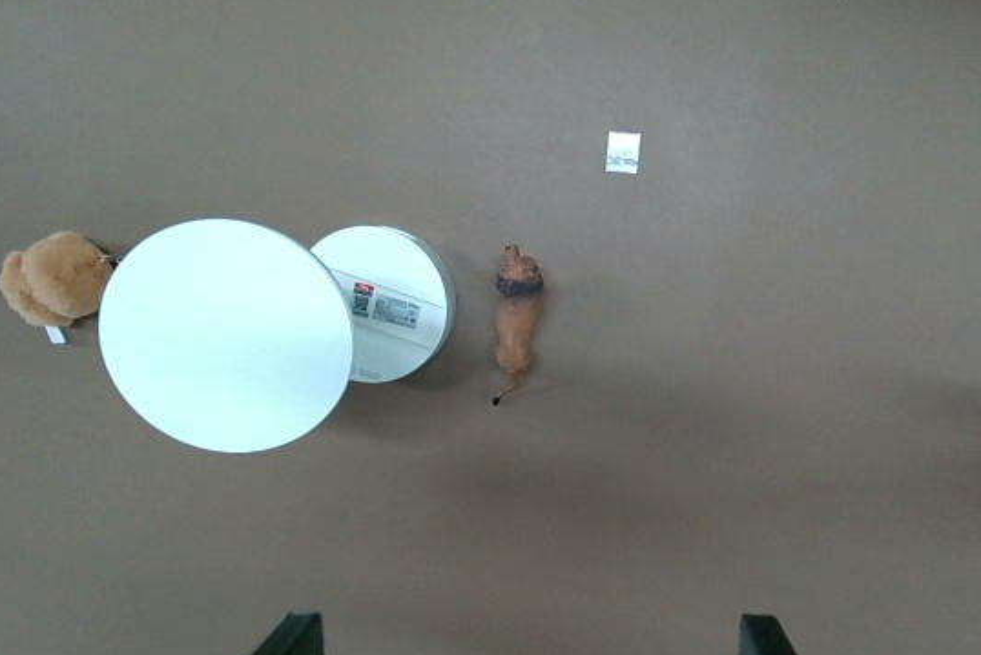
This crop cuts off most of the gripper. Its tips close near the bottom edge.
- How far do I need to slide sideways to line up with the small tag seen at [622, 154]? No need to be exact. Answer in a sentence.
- Relative to the jaws, the side-to-side position of the small tag seen at [622, 154] is 4cm right.
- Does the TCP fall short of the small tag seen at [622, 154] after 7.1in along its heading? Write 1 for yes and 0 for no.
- 1
